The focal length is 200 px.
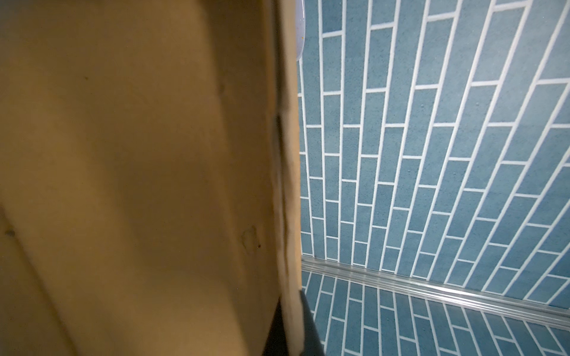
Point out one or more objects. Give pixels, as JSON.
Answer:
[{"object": "paper box", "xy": [139, 154]}]

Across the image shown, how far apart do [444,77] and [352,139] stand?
0.178 meters

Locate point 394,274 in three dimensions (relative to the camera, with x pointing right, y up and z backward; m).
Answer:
(0.311, -0.245, -0.602)

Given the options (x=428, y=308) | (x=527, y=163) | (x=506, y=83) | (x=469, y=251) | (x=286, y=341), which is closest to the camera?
(x=286, y=341)

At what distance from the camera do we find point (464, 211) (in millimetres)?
443

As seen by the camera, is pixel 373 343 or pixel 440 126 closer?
pixel 440 126

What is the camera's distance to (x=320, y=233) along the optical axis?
614mm

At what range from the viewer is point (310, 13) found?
0.361 metres

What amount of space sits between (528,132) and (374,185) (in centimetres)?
26.1

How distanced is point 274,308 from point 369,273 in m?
0.619

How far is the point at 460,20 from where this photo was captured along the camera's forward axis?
0.304m

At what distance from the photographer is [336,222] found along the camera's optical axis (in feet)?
1.884

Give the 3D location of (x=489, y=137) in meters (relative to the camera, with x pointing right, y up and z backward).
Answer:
(0.360, 0.084, -0.362)

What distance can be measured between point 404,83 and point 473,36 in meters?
0.102

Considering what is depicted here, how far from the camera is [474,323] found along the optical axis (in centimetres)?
50.3

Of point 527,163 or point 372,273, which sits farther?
point 372,273

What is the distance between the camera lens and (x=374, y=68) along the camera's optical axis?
368mm

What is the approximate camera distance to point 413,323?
0.520 metres
